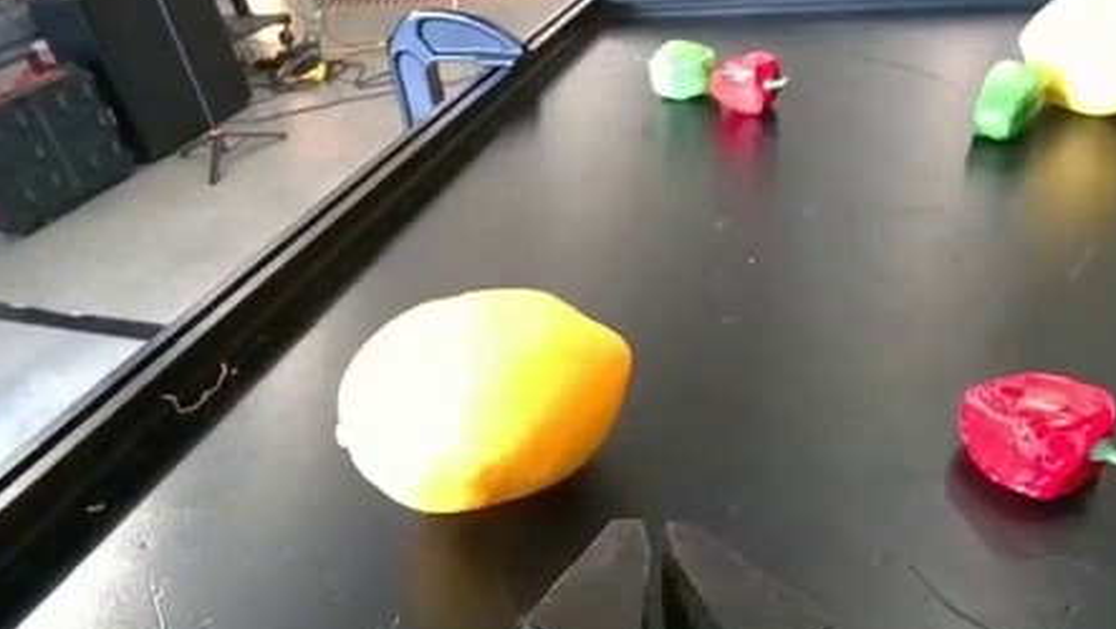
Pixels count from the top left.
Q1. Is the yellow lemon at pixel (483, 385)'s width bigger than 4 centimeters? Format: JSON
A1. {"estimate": true}

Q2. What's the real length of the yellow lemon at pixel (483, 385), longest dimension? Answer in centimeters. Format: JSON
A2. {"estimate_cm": 7.9}

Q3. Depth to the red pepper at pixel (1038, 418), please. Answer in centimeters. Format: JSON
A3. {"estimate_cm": 20.2}

